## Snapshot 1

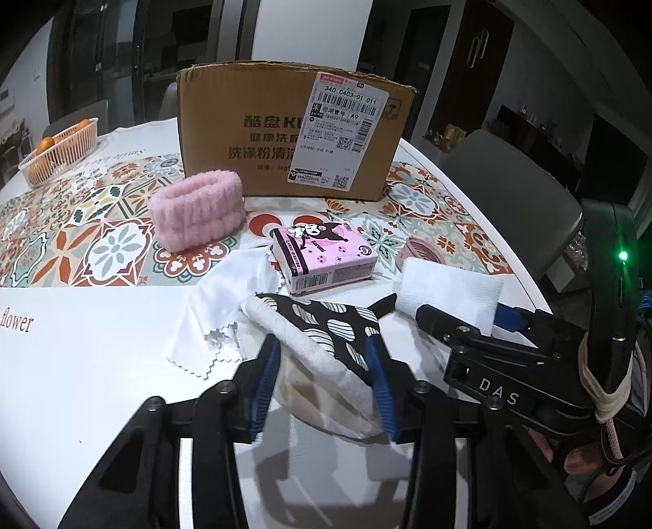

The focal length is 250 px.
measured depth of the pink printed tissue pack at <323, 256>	179mm
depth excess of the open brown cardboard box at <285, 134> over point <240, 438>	147mm
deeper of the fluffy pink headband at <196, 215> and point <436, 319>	The fluffy pink headband at <196, 215>
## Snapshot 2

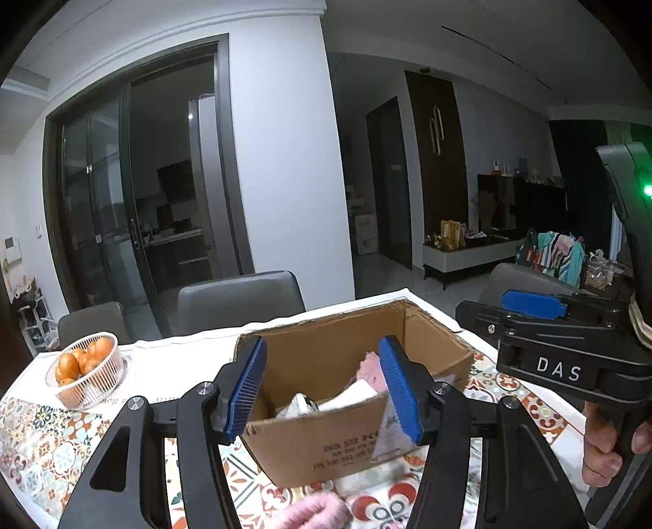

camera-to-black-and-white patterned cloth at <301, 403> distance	270mm
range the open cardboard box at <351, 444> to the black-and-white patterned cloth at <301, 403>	89mm
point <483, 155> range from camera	2293mm
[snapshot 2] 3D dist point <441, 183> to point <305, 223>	1741mm
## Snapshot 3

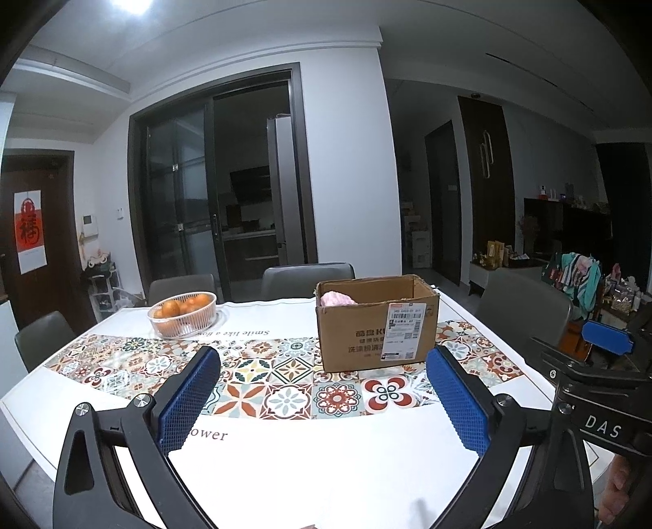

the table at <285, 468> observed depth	264mm
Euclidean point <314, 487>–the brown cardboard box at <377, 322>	297mm
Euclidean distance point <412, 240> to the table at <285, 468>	3698mm
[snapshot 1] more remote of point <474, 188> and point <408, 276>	Point <474, 188>
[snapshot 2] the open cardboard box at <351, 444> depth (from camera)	197mm
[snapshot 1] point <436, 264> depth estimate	171mm
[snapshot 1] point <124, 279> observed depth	164mm
